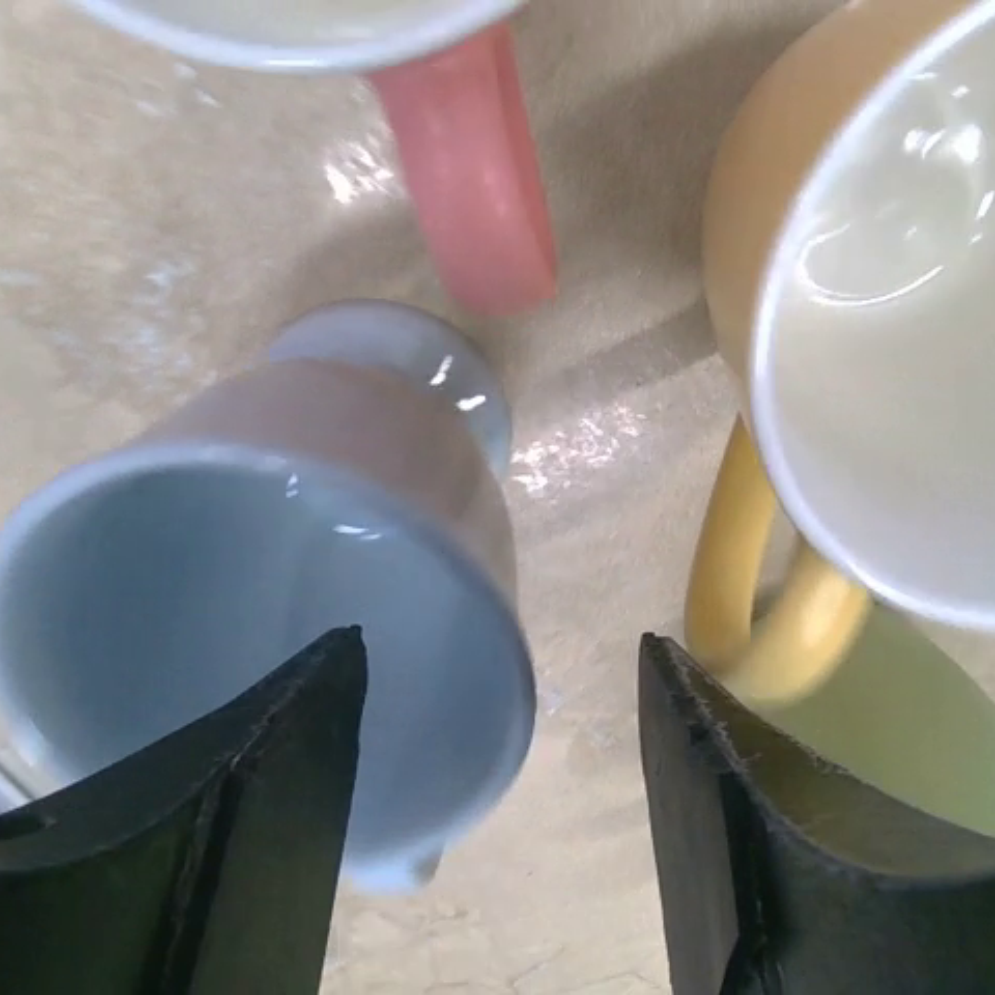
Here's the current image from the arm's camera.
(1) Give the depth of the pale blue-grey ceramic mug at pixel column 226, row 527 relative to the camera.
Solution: ~184 mm
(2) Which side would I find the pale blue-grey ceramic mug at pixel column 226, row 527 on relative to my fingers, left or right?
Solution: left
